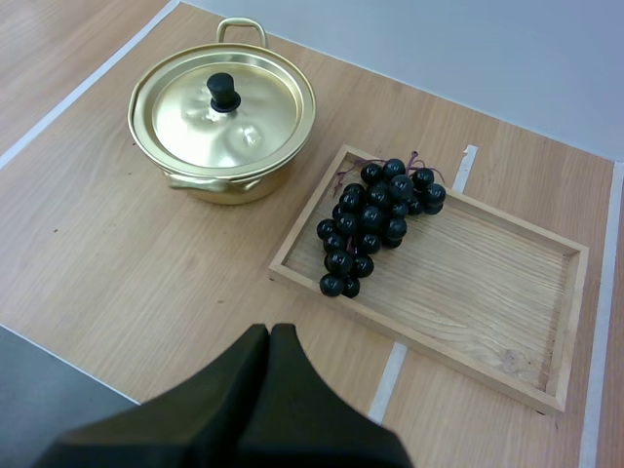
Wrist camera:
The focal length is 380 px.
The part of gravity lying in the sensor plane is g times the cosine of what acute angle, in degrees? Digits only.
62
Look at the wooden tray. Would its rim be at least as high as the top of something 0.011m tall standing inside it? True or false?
true
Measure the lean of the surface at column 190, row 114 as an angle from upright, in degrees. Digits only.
84
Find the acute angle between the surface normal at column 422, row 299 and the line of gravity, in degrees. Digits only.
0
